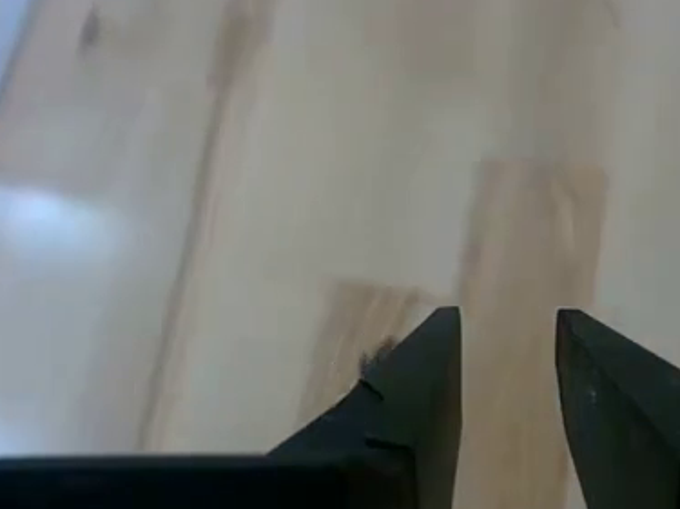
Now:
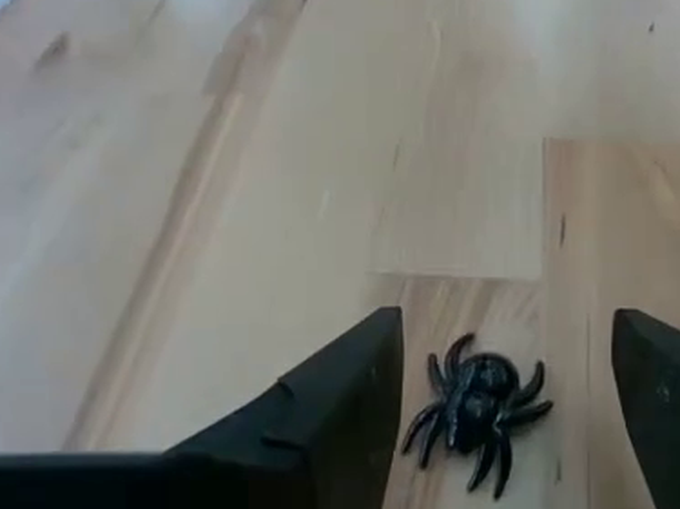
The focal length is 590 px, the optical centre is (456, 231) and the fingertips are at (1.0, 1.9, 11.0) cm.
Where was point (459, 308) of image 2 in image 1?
[389, 314]
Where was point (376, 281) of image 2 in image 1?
[334, 286]
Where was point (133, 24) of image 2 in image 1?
out of view
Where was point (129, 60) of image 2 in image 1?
[148, 40]
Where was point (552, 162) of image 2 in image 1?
[479, 180]
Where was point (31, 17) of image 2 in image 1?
out of view
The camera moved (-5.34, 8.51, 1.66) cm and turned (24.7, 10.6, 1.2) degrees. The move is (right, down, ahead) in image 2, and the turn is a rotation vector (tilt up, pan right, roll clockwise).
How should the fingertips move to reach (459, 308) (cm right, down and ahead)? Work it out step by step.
In image 1: (389, 314)
Lens distortion: small
With the camera's turn undone = (389, 314) rotated by (-24.7, -10.6, -1.2) degrees = (255, 625)
Shift in y = 625 - 308 = 317 px
Pixels from centre = 625 - 231 = 394 px
Depth = (focal length * move down - pixels from centre * move ahead) / shift = (590 * 8.51 - 394 * 1.66) / 317 = (5020.9 - 654.04) / 317 = 4366.86 / 317 = 13.8 cm
Right of the camera = (x - centre x) * depth / focal length = (459 - 456) * 13.8 / 590 = 0.1 cm
Down from the camera = (y - centre y) * depth / focal length = (308 - 231) * 13.8 / 590 = 1.8 cm
From the fingertips = (right, down, depth) - fingertips = (0.1, 1.8, 13.8) - (1.0, 1.9, 11.0) = (-0.9, -0.1, 2.8) cm
If I closed now, would that point be between the fingertips? no
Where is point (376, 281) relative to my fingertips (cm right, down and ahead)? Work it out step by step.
In image 1: (334, 286)
Lens distortion: small
With the camera's turn undone = (334, 286) rotated by (-24.7, -10.6, -1.2) degrees = (187, 591)
Shift in y = 591 - 281 = 310 px
Pixels from centre = 591 - 231 = 360 px
Depth = (focal length * move down - pixels from centre * move ahead) / shift = (590 * 8.51 - 360 * 1.66) / 310 = (5020.9 - 597.6) / 310 = 4423.3 / 310 = 14.3 cm
Right of the camera = (x - centre x) * depth / focal length = (376 - 456) * 14.3 / 590 = -1.9 cm
Down from the camera = (y - centre y) * depth / focal length = (281 - 231) * 14.3 / 590 = 1.2 cm
From the fingertips = (right, down, depth) - fingertips = (-1.9, 1.2, 14.3) - (1.0, 1.9, 11.0) = (-2.9, -0.7, 3.3) cm
If I closed now, would that point be between the fingertips? no
